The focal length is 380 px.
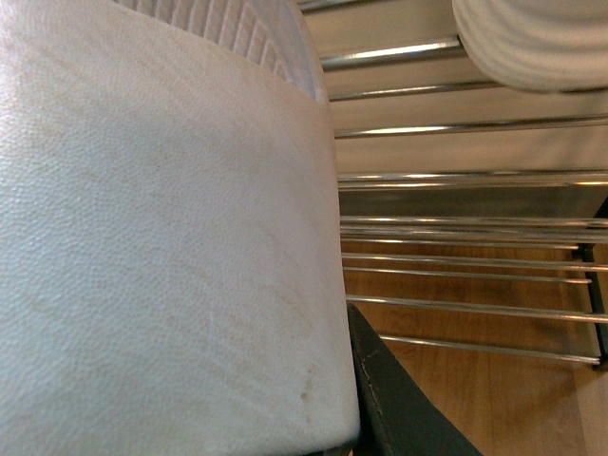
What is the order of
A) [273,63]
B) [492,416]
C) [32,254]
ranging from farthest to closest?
[492,416], [273,63], [32,254]

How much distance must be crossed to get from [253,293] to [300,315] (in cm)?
1.0

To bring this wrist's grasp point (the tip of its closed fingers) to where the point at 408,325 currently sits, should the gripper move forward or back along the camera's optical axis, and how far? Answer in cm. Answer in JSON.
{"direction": "forward", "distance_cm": 47.8}

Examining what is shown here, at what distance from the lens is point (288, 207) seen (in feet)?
0.227

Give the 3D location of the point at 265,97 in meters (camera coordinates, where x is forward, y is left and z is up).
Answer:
(0.073, 0.007, 0.026)

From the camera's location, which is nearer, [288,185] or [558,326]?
[288,185]

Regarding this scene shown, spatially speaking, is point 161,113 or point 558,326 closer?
point 161,113

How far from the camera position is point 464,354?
0.541 m

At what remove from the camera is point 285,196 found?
0.227 ft

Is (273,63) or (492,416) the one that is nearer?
(273,63)

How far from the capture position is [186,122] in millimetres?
62

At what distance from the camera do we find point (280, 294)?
64 mm

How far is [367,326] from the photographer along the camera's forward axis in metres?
0.083

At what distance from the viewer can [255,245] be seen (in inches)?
2.49

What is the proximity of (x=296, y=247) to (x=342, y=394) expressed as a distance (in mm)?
27

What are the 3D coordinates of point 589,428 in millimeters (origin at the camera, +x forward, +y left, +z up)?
(455, -346, -238)

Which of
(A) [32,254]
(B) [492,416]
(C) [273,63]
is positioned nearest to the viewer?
(A) [32,254]

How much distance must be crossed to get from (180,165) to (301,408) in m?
0.043

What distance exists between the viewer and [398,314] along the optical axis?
1.927 ft

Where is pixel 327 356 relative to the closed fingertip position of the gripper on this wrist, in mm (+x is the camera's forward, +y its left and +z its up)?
(-30, 4, -1)

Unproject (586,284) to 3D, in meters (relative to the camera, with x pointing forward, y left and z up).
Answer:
(0.541, -0.407, -0.075)

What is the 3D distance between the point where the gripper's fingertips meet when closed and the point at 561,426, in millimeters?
526

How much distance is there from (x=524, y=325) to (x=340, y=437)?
22.89 inches

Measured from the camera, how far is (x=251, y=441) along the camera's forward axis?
0.055 meters

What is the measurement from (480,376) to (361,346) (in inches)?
20.84

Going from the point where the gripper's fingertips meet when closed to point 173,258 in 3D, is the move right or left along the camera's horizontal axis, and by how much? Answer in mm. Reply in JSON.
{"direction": "left", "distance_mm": 28}
